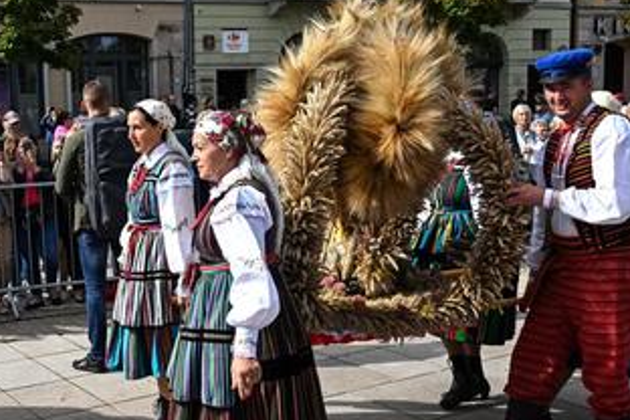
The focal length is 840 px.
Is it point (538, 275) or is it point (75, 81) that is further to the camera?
point (75, 81)

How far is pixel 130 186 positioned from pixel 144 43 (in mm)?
19544

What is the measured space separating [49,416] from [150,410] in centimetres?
62

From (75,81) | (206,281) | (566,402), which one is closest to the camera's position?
(206,281)

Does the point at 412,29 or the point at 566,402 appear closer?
the point at 412,29

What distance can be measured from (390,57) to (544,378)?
1757mm

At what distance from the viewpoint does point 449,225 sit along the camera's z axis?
4.96 meters

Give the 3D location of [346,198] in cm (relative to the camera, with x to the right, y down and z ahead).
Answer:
(13, -5, 394)

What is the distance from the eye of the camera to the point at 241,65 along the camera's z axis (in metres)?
24.7

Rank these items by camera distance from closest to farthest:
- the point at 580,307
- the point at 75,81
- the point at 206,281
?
the point at 206,281, the point at 580,307, the point at 75,81

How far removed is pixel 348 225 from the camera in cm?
416

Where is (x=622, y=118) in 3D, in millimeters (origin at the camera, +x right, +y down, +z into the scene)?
(1388, -431, 4130)

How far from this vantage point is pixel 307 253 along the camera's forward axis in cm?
374

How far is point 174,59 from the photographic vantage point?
2360cm

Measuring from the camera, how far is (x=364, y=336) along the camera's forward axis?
3.90m

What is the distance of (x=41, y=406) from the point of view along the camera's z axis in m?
5.21

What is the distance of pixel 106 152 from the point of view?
562cm

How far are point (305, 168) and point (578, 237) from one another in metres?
1.40

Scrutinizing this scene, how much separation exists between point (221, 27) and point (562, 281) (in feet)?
69.1

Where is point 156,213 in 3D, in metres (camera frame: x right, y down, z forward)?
(-0.89, 0.02, 4.64)

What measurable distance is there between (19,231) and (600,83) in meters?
26.3

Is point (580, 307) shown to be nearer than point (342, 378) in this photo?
Yes

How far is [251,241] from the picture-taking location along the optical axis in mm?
3342
